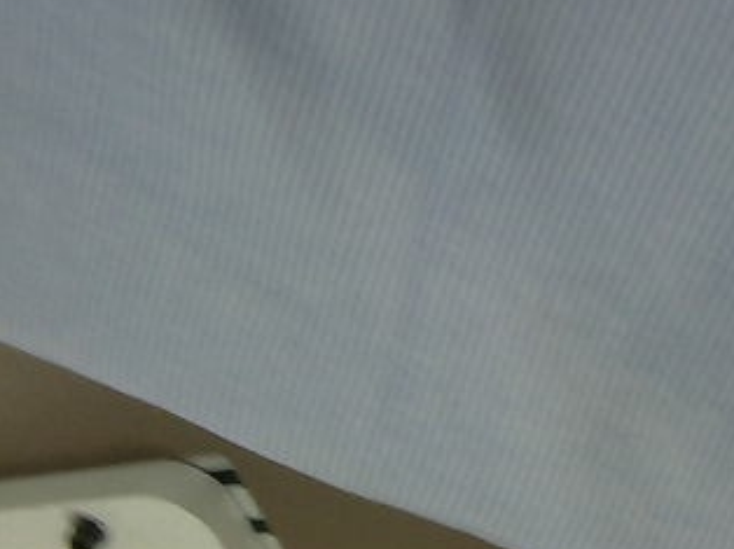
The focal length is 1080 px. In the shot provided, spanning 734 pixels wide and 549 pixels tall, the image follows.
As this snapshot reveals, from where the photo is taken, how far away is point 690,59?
0.199 m

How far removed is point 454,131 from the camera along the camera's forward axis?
8.55 inches

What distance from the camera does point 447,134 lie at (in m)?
0.218

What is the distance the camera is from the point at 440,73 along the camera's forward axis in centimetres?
21.4
